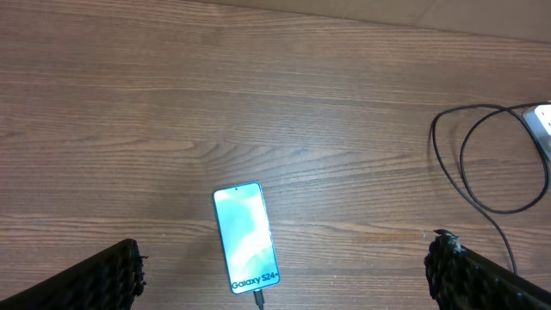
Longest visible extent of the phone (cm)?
15.6cm.
